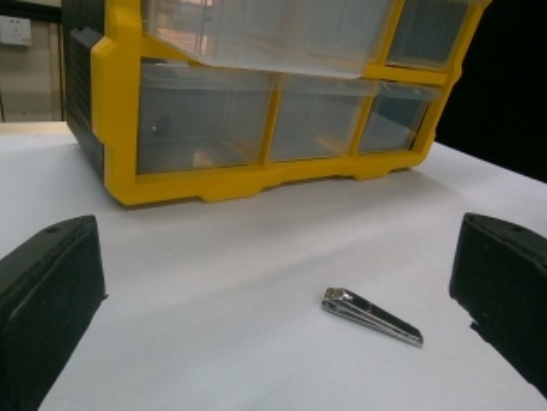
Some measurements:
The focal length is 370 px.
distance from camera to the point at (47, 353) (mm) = 65
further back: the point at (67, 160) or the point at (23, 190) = point at (67, 160)
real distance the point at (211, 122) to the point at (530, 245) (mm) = 242
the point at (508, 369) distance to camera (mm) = 218
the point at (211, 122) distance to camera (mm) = 286
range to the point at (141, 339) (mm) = 173
